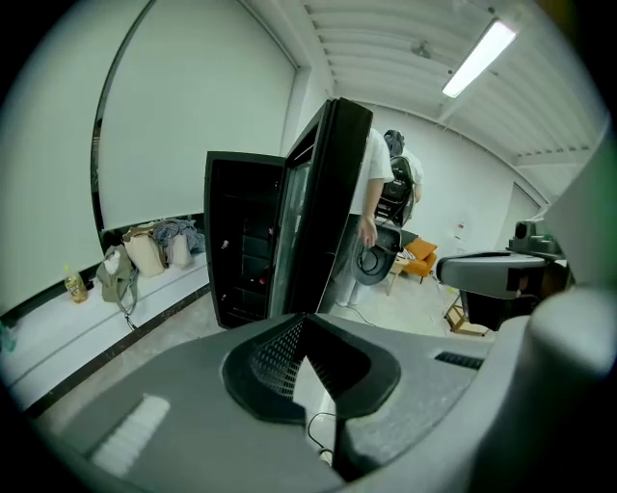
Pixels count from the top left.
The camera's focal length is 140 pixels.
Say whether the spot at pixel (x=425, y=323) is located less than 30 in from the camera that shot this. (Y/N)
N.

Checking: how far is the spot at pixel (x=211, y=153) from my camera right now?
About 458 mm.

